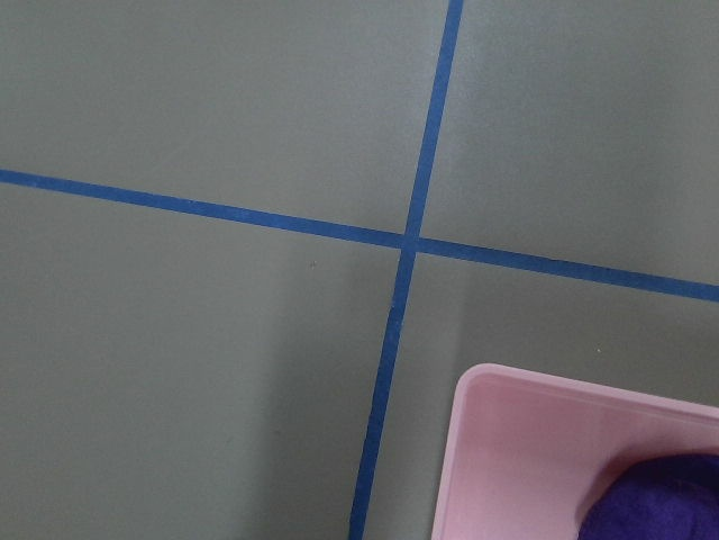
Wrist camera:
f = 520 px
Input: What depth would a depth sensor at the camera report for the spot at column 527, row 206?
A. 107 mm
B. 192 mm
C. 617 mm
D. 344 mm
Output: D. 344 mm
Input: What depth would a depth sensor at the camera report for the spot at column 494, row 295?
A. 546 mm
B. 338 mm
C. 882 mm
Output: B. 338 mm
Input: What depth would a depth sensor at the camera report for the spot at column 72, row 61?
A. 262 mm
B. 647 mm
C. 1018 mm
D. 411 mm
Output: D. 411 mm
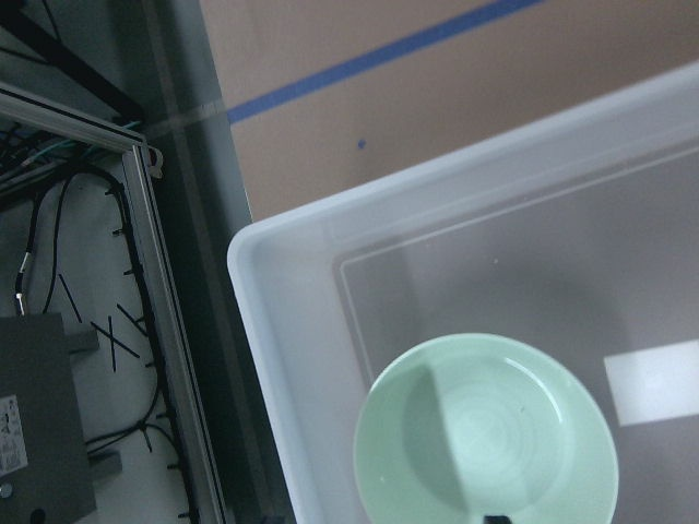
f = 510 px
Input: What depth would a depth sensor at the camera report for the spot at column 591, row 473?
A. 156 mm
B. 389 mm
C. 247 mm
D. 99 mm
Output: C. 247 mm
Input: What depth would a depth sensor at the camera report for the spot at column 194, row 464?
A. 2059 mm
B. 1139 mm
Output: B. 1139 mm
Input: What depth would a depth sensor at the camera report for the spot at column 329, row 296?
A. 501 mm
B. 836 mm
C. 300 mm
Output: C. 300 mm
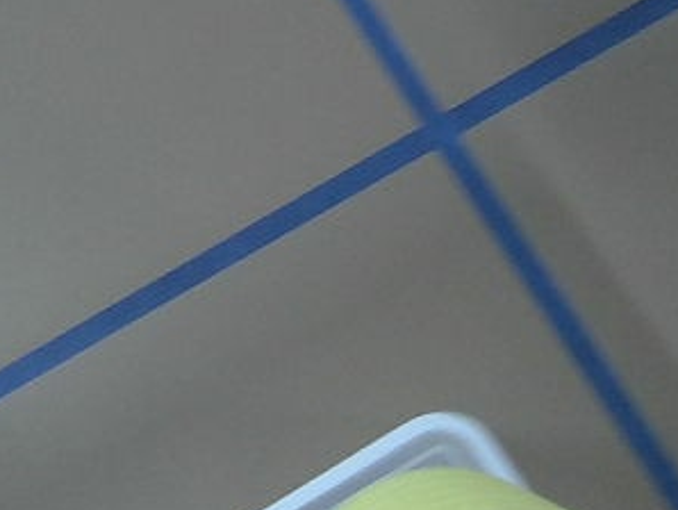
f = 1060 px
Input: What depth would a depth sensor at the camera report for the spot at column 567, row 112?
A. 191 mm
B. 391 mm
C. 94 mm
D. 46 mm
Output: B. 391 mm
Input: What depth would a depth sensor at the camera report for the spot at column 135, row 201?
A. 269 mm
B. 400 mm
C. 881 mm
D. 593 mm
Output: B. 400 mm
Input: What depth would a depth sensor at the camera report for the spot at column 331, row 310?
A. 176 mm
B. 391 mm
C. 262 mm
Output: B. 391 mm
